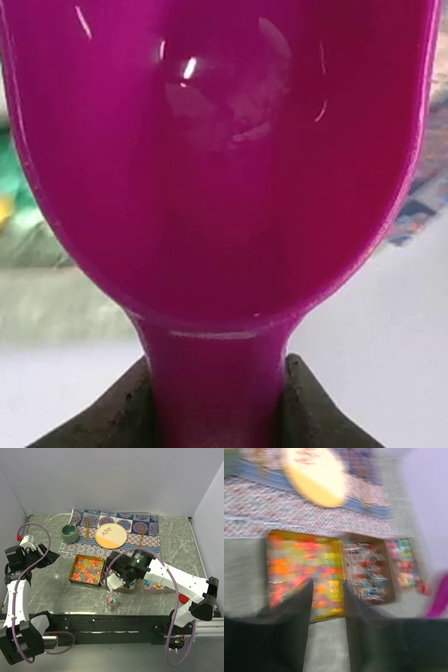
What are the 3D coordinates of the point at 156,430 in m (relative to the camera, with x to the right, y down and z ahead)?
(-0.012, 0.035, 0.112)

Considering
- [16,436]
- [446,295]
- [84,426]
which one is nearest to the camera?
[84,426]

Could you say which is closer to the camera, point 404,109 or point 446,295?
point 404,109

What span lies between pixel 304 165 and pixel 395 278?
0.683 m

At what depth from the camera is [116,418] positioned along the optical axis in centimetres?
10.0

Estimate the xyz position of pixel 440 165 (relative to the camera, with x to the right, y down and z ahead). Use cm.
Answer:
(20.2, -5.4, 62.5)

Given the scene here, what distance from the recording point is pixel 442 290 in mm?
713

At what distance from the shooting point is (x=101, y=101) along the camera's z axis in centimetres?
10.2

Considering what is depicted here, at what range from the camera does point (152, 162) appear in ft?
0.341

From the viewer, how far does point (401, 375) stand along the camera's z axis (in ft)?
2.419

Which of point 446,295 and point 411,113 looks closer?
point 411,113

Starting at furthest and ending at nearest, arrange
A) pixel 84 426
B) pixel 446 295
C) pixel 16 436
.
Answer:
pixel 446 295 → pixel 16 436 → pixel 84 426

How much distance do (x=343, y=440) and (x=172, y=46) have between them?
61mm

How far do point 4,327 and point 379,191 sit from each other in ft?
1.775

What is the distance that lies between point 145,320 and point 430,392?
0.665 metres

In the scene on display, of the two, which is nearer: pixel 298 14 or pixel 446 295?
pixel 298 14

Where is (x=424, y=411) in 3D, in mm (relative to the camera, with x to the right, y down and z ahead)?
(220, 204, 710)

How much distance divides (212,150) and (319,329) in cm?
75.2

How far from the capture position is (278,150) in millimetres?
102

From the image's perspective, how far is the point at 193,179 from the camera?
0.340 feet

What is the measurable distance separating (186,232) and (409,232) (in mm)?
648

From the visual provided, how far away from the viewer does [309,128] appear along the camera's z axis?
3.99 inches

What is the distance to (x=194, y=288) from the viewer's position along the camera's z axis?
4.12 inches
